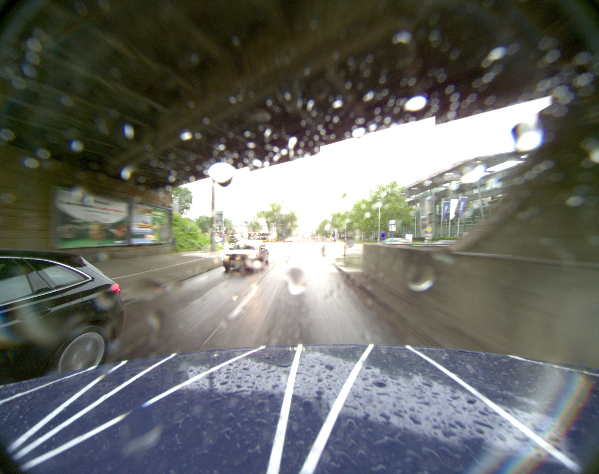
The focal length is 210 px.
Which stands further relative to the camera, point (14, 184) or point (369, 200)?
point (369, 200)

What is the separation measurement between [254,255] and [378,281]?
5957mm

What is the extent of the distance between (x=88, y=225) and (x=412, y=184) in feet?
232

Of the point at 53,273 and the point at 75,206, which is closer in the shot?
the point at 53,273

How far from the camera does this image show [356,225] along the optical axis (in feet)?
232

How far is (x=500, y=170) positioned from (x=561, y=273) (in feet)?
199

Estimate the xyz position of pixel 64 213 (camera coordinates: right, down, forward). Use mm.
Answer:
(-10464, -1132, 9303)

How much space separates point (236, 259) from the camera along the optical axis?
31.5 feet

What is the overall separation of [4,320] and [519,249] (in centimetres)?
762

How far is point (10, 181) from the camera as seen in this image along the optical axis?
25.0ft

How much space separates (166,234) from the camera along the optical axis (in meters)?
16.4

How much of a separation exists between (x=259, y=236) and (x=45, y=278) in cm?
6695

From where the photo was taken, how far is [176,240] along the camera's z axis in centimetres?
1917

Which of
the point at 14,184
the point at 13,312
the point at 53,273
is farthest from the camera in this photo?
the point at 14,184

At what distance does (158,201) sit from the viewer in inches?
615

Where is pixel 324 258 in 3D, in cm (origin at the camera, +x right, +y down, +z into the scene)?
(177, 144, 1560)

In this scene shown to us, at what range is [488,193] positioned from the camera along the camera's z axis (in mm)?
49905

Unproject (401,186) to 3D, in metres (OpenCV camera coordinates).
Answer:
(26.82, -14.00, 56.08)

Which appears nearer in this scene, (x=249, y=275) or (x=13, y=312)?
(x=13, y=312)

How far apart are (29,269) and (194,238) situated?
74.7ft

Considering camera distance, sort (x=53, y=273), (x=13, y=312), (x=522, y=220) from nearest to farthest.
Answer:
(x=13, y=312), (x=53, y=273), (x=522, y=220)

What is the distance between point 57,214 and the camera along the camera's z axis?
29.6 ft

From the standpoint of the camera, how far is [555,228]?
4.39 meters
